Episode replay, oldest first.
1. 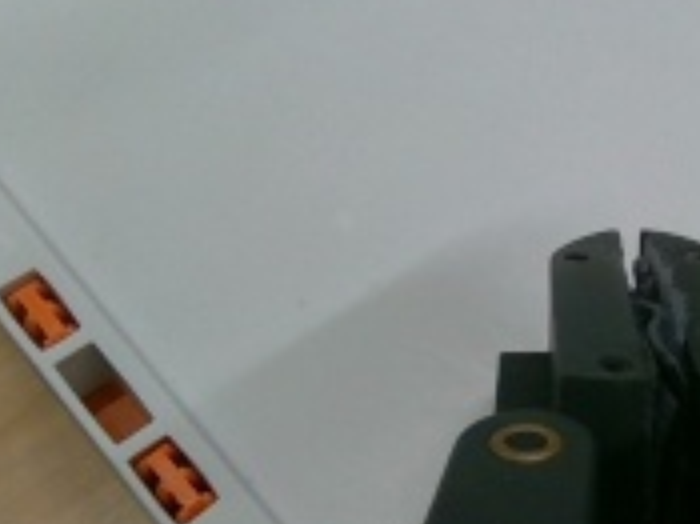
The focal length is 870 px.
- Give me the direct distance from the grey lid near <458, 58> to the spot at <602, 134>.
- 25 mm
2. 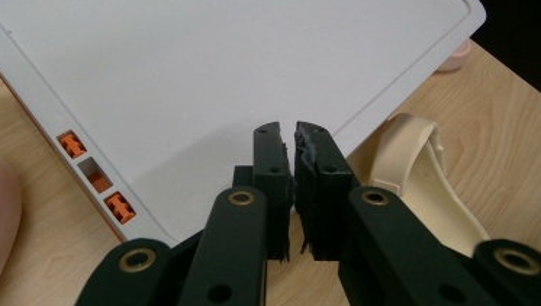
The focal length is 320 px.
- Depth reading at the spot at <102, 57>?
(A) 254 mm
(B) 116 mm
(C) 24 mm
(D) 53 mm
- B
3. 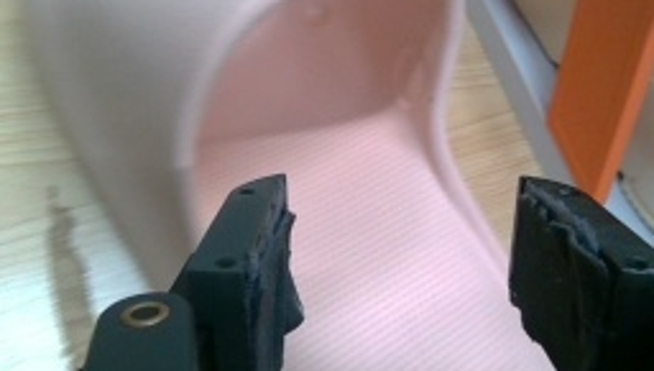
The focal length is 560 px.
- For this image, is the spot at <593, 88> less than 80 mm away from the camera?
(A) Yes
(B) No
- B
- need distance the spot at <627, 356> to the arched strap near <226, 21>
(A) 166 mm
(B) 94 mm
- B
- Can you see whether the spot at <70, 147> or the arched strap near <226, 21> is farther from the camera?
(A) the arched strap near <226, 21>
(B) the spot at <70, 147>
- B
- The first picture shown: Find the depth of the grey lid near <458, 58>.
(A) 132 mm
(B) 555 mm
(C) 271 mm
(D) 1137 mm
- A
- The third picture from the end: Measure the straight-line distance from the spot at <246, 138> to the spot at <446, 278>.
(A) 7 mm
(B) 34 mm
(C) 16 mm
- B
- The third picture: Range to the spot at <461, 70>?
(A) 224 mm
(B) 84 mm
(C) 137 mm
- A
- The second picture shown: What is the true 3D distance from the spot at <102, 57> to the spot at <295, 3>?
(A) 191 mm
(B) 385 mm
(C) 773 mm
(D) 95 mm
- D
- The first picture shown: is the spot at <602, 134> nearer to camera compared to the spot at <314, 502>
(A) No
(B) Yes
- A
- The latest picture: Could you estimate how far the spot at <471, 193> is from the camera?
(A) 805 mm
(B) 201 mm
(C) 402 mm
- B
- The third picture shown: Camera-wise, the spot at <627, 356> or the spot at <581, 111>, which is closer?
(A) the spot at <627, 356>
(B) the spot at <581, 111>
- A
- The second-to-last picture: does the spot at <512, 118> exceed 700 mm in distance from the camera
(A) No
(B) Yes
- A
